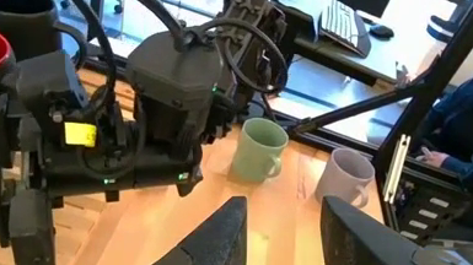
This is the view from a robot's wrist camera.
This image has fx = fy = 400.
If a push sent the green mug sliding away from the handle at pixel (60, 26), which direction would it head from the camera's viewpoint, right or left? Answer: right
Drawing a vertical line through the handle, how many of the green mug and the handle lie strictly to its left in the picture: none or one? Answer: none
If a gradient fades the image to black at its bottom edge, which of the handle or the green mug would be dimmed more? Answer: the green mug
